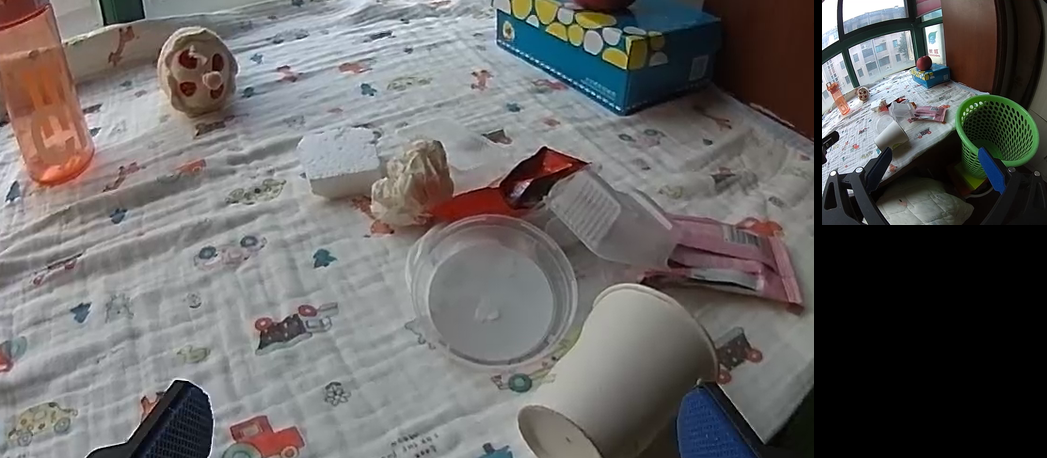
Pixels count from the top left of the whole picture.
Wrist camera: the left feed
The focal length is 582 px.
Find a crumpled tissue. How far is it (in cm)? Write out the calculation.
Pixel: (411, 179)
Edges: (370, 196), (451, 175)
Apparent span = √((451 − 370)² + (196 − 175)²) = 84 px
Physical span ≈ 5.8 cm
Depth = focal length × physical span / apparent span = 582 × 5.8 / 84 = 40.2 cm
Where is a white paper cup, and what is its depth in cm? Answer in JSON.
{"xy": [616, 384], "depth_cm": 23.9}
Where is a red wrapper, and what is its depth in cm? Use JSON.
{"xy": [517, 191], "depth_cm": 36.1}
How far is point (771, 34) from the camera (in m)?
0.523
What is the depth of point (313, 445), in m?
0.275
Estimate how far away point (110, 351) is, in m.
0.313
